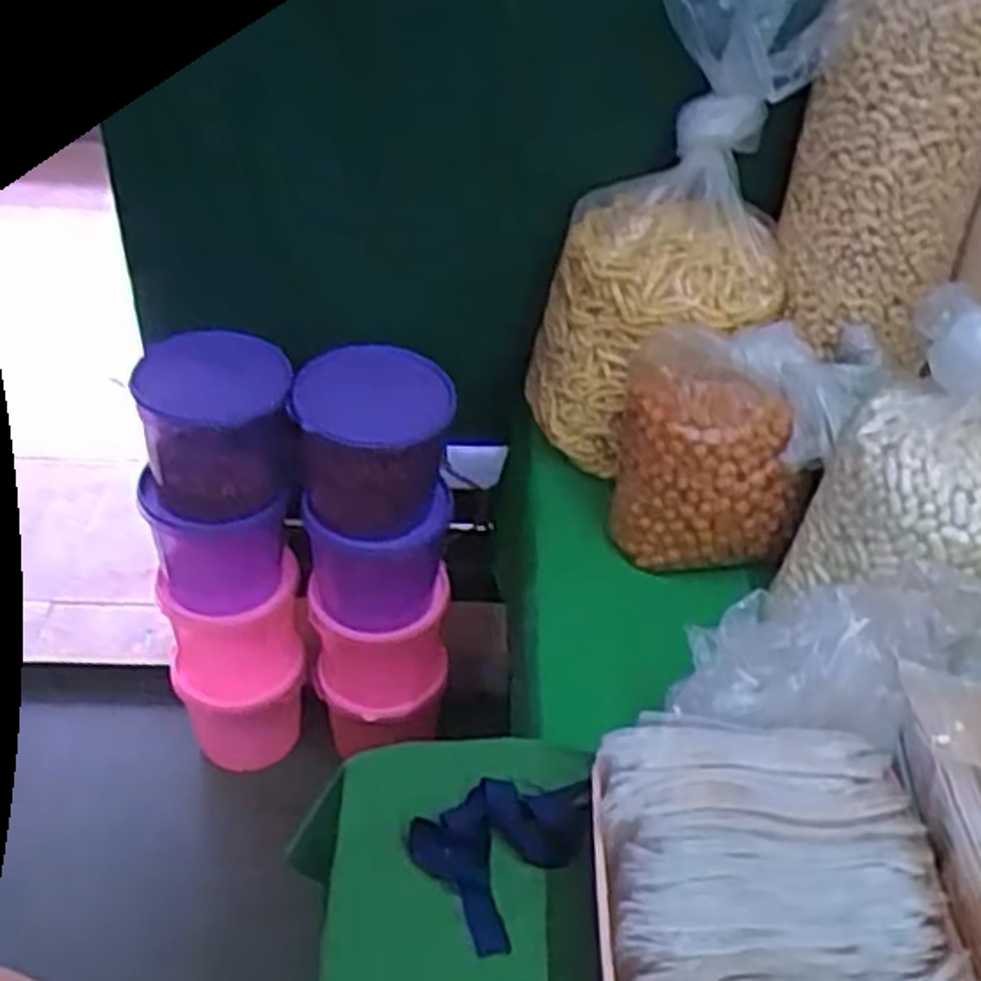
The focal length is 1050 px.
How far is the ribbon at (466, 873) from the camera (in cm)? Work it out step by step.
Edge pixels: (405, 840), (583, 840)
Real span ≈ 13.5 cm
Span in pixels = 583 - 405 = 178 px
Distance from the camera = focal length × real span / span in pixels = 1050 × 13.5 / 178 = 79.6 cm
